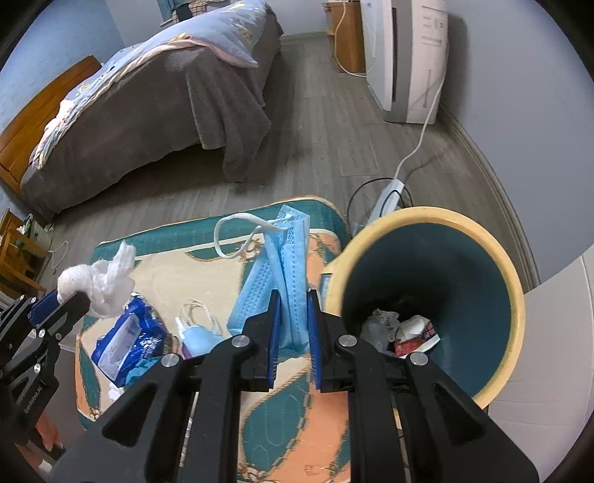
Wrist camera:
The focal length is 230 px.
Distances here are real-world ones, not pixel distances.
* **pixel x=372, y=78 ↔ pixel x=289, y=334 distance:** 109.5 centimeters
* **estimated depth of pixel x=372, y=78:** 78.5 centimeters
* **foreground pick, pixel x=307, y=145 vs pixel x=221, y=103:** pixel x=221, y=103
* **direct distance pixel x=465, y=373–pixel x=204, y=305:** 37.4 centimeters
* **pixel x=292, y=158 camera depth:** 72.8 centimeters
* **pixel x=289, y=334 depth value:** 10.8 centimeters
